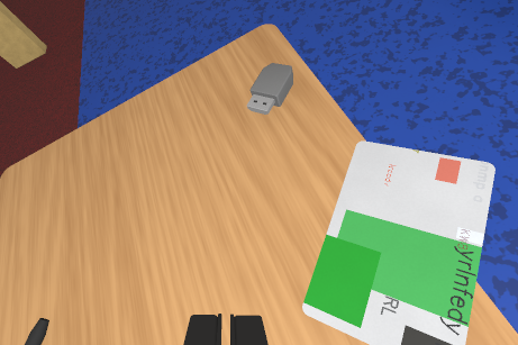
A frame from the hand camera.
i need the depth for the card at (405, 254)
around 12.0 centimeters
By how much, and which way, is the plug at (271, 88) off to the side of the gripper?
2.6 centimeters right
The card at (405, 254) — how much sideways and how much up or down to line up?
7.2 centimeters right, 2.2 centimeters up
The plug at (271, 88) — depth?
around 17.0 centimeters
